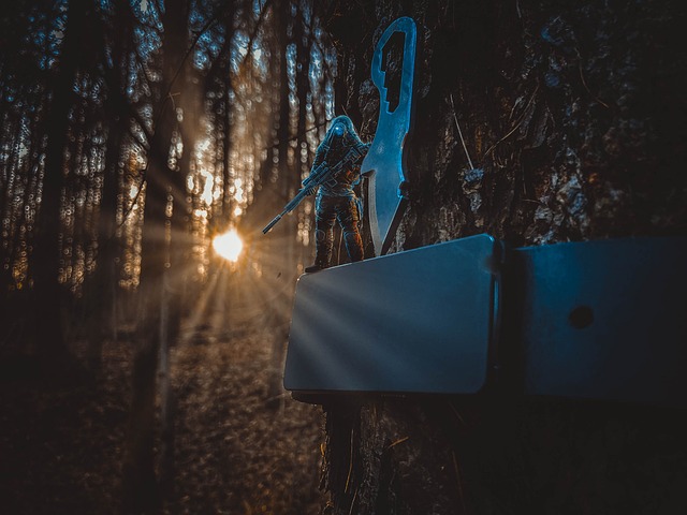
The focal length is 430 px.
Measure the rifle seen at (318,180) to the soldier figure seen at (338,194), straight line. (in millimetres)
9 millimetres
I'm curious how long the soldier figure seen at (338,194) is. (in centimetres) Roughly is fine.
5 centimetres
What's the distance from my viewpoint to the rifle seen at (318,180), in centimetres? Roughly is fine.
14 centimetres
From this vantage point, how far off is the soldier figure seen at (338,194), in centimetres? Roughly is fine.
13 centimetres
